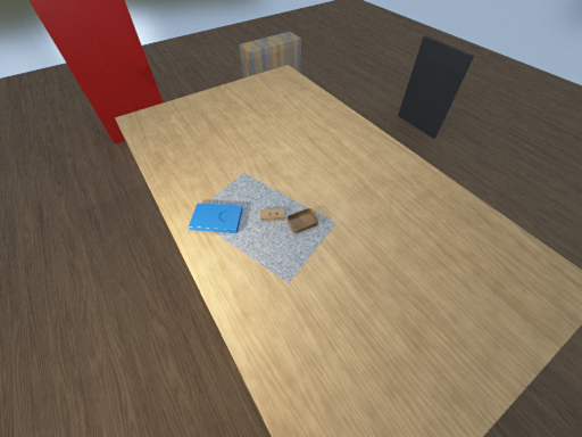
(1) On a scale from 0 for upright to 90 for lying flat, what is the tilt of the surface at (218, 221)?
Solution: About 85°
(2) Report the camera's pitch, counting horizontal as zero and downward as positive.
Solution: About 52°
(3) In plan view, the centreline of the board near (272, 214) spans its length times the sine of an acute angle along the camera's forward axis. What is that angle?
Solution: About 5°
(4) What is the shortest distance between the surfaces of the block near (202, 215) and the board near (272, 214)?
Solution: About 6.6 centimetres
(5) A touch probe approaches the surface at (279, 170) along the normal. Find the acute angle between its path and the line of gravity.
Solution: About 0°
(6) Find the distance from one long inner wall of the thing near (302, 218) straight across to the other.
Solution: About 6.7 centimetres
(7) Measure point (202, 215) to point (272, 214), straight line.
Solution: About 24.7 centimetres
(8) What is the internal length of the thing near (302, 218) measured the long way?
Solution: About 9.4 centimetres
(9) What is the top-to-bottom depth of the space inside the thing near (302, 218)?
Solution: About 2.0 centimetres
